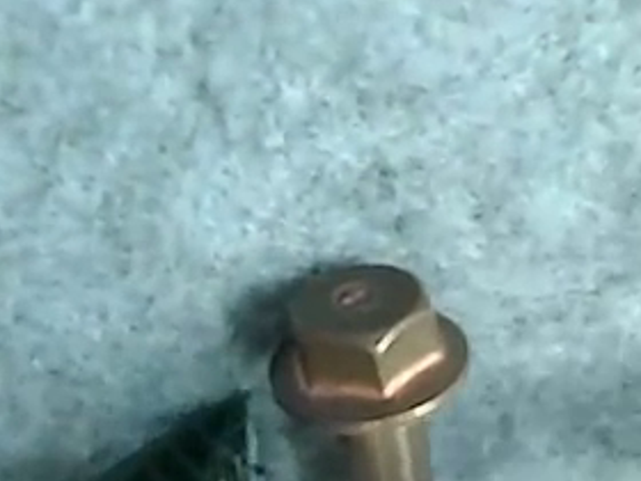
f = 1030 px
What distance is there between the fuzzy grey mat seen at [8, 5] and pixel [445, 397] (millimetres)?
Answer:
approx. 57 millimetres
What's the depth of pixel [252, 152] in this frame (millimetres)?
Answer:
approx. 106 millimetres
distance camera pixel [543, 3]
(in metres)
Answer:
approx. 0.11 metres
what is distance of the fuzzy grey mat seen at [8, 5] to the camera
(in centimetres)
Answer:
approx. 9 centimetres
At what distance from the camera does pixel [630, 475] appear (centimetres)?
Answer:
approx. 13 centimetres
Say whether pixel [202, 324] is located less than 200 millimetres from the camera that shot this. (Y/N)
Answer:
Y
